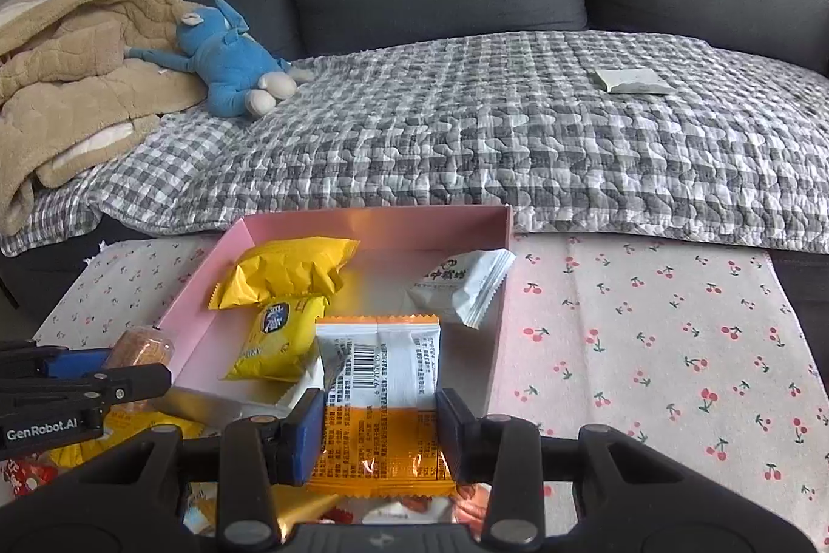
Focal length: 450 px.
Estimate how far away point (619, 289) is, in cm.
30.9
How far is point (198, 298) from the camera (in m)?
0.37
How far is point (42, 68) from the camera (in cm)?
63.0
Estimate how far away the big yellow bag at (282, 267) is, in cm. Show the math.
Actual size ~ 4.6 cm
Endpoints: (279, 239), (285, 295)
Apparent size = sqrt((285 - 279)**2 + (295 - 239)**2) = 56 px
Depth = focal length * actual size / apparent size = 450 * 4.6 / 56 = 37.0 cm
